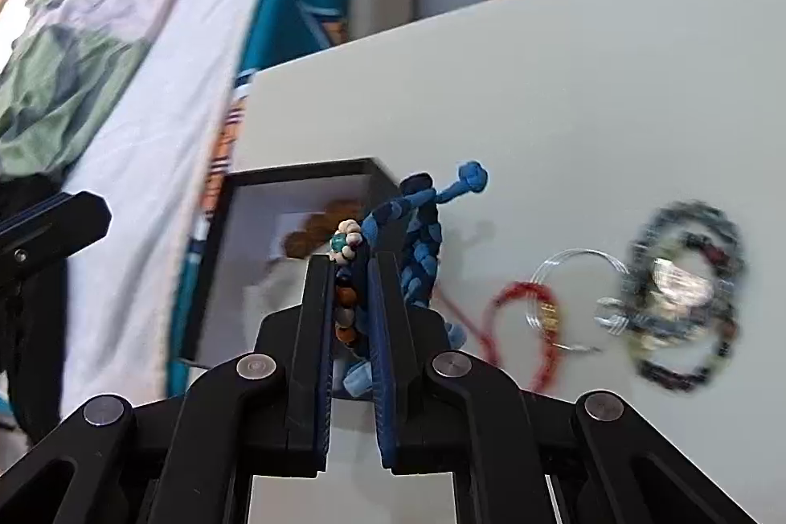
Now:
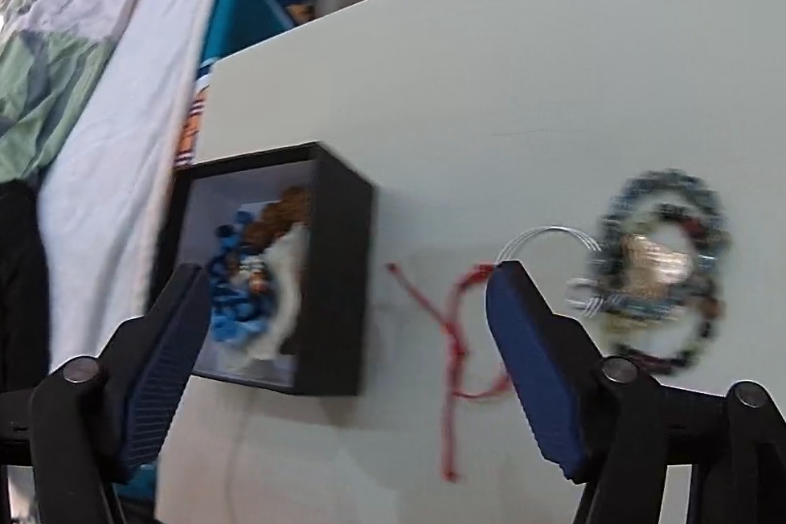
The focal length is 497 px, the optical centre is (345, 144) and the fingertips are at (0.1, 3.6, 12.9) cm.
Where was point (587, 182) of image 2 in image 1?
[619, 210]
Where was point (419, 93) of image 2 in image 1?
[462, 118]
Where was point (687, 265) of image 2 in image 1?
[708, 289]
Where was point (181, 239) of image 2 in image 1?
[222, 243]
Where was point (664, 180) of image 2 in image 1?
[689, 210]
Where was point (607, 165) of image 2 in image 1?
[636, 196]
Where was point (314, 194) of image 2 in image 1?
[365, 207]
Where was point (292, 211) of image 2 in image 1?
[336, 222]
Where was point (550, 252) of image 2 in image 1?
[582, 273]
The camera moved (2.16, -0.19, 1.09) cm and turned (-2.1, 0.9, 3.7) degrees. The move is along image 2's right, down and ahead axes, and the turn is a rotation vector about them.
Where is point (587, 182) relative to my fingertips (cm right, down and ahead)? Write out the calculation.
Same point in image 1: (619, 210)
Lens distortion: too large to triangulate
Depth by eye ≈ 20.8 cm
Right of the camera ≈ 11.1 cm
Down from the camera ≈ 1.8 cm
From the fingertips = (right, down, depth) − fingertips = (11.1, 1.8, 20.8) − (0.1, 3.6, 12.9) = (11.0, -1.8, 7.9) cm
Would closing now pinch that exact spot? no
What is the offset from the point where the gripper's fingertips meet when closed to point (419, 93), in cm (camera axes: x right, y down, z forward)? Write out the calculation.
Same point in image 1: (462, 118)
Lens distortion: small
Corrected for the turn = (462, 118) rotated by (2.1, -0.9, -3.7) degrees = (452, 93)
Parallax in x = 452 − 419 = 33 px
Pixels from centre = 452 − 345 = 107 px
Depth = (focal length × move right − pixels from centre × move ahead) ÷ parallax = (497 × 2.16 − 107 × 1.09) ÷ 33 = (1073.52 − 116.63) ÷ 33 = 956.89 ÷ 33 = 29.0 cm
Right of the camera = (x − centre x) × depth ÷ focal length = (419 − 345) × 29.0 ÷ 497 = 4.3 cm
Down from the camera = (y − centre y) × depth ÷ focal length = (93 − 144) × 29.0 ÷ 497 = -3.0 cm
From the fingertips = (right, down, depth) − fingertips = (4.3, -3.0, 29.0) − (0.1, 3.6, 12.9) = (4.2, -6.6, 16.1) cm
Would closing now pinch that exact spot? no
